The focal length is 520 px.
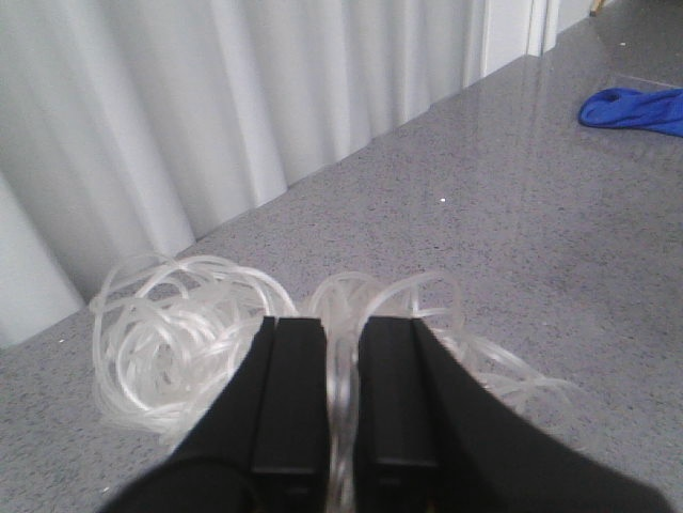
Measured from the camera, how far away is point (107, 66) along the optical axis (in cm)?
45.9

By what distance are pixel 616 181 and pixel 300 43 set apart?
1.297 feet

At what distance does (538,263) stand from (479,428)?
47.1 cm

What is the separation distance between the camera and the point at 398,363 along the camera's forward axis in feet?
0.32

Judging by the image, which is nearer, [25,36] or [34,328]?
[25,36]

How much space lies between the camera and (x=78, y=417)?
43.5 cm

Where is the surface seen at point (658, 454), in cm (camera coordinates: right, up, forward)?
(21.5, -15.1, 35.8)

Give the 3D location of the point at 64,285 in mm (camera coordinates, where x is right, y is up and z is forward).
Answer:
(-271, -52, 515)

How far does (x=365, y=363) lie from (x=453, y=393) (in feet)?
0.07

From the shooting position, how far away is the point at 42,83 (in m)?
0.45

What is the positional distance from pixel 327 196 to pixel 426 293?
0.675 ft

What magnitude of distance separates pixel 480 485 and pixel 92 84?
49.1 centimetres

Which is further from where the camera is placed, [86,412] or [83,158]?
[83,158]

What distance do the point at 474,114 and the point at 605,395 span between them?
0.47 m

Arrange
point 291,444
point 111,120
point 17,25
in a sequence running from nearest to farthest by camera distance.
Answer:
point 291,444
point 17,25
point 111,120

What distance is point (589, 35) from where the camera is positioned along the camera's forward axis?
94.7 cm

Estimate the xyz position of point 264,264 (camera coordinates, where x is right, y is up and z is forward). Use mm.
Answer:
(-83, -34, 557)

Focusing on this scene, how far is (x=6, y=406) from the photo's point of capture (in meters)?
0.45

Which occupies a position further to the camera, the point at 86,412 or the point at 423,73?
the point at 423,73

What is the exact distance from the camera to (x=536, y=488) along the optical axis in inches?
2.39

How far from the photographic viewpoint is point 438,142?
0.72 metres

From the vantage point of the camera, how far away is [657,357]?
1.370 ft

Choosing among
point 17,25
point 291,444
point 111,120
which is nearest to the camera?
point 291,444
